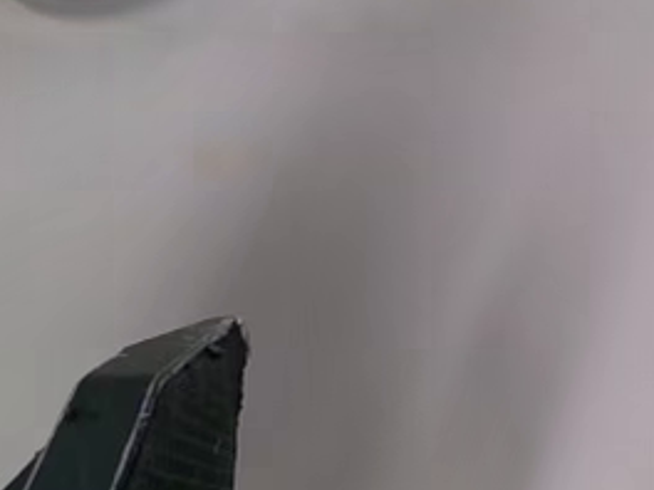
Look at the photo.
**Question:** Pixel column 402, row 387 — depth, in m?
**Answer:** roughly 0.228 m

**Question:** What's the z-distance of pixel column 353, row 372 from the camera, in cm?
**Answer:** roughly 23.0 cm

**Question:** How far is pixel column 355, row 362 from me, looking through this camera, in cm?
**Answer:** roughly 23.1 cm

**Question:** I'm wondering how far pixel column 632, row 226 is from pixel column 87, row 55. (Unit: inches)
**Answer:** roughly 5.9 in

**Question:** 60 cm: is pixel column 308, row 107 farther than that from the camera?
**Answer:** no

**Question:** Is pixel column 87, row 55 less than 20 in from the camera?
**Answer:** yes

